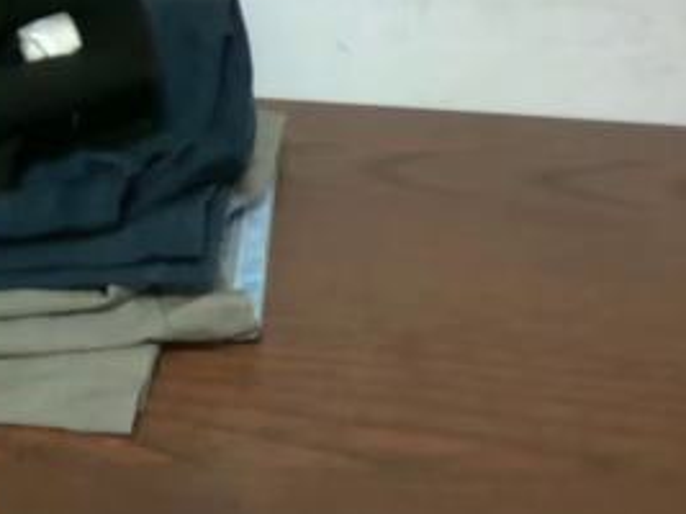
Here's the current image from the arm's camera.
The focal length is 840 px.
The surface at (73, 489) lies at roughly 12 in from the camera.
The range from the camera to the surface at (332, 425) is 13 in.
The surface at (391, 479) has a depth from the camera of 13 in.
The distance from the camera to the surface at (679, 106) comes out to 24 in.
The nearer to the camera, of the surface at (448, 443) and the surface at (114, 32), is the surface at (448, 443).
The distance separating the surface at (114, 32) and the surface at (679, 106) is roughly 16 in.
